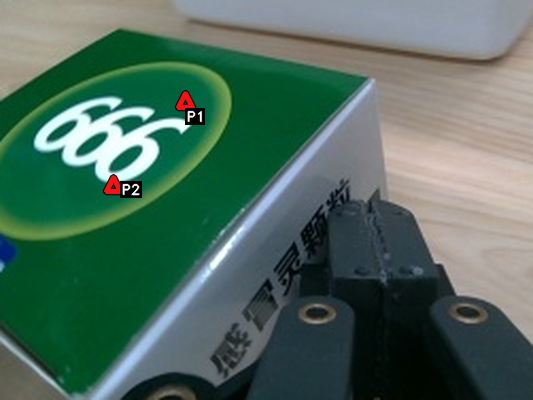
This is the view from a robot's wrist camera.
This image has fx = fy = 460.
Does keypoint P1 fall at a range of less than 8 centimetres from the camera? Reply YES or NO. NO
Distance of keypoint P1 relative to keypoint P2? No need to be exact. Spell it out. three centimetres
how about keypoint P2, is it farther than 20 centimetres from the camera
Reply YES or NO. NO
